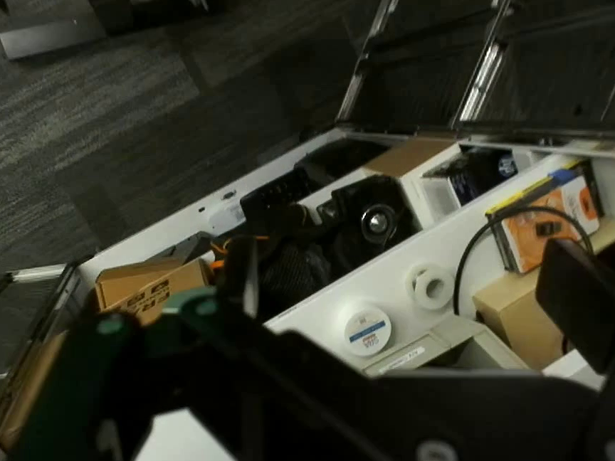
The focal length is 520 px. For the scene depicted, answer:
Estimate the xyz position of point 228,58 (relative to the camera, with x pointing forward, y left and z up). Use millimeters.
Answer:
(1459, 220, 481)

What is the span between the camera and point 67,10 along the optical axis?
1.38m

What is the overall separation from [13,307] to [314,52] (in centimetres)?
101.5

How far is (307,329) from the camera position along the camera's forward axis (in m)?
0.64

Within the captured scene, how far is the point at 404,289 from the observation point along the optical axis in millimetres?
659

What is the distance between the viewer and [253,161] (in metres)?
1.52

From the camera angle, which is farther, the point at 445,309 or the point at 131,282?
the point at 131,282

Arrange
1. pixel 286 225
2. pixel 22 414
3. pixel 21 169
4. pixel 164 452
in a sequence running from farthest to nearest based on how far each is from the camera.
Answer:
pixel 21 169
pixel 286 225
pixel 22 414
pixel 164 452

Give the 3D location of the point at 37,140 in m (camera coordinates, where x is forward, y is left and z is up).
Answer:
(1.398, 0.724, 0.242)

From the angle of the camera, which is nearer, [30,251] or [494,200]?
[494,200]

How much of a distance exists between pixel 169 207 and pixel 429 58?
0.82m

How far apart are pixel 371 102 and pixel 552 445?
1247 mm

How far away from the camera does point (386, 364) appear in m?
0.62

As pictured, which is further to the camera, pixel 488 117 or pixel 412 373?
pixel 488 117

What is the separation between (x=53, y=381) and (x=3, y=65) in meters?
1.54

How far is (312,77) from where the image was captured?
4.968ft

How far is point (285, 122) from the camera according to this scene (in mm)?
1519

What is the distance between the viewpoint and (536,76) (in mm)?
752

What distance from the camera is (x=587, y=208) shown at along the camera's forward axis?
2.230 ft

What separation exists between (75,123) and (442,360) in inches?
47.26

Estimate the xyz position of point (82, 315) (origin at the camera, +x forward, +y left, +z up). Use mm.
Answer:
(1179, 507, -192)

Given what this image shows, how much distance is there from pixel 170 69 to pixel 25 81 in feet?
1.23

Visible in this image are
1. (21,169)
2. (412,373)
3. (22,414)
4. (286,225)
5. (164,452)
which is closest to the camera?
(412,373)
